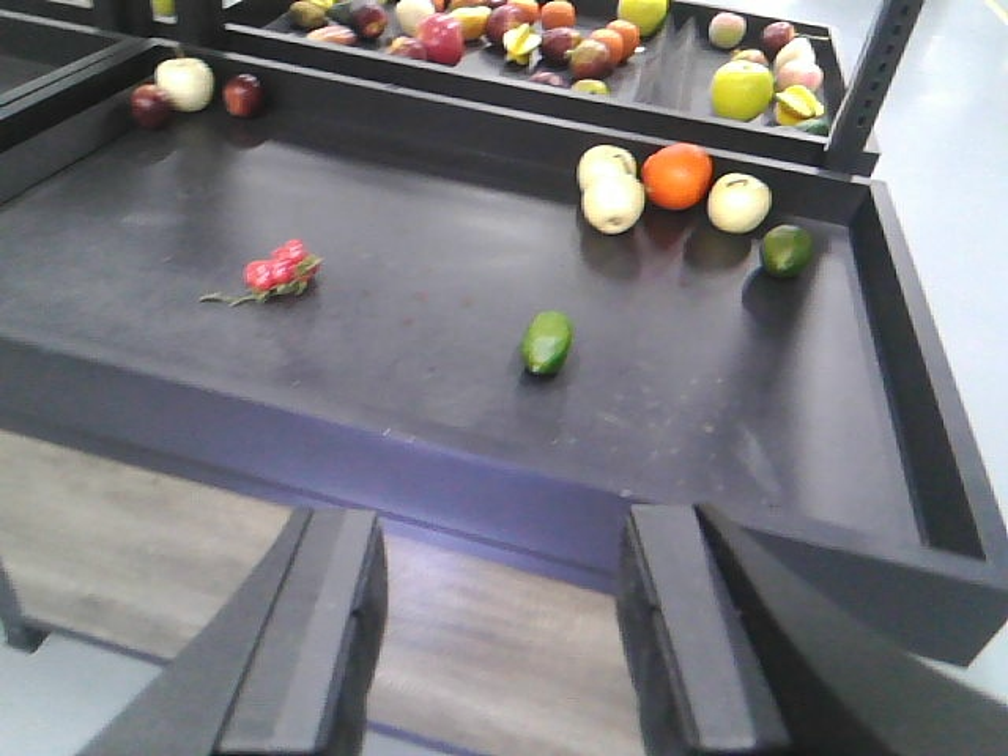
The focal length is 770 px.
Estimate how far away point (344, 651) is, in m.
0.090
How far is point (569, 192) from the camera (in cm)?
115.3
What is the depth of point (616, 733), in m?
0.932
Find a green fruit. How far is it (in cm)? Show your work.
Pixel: (547, 339)
Opposite edges: (522, 342), (570, 342)
Size in the image = 570 - 522 = 48 px
Physical size ~ 5.0 cm
Depth = focal length * physical size / size in the image = 770 * 5.0 / 48 = 80.2 cm
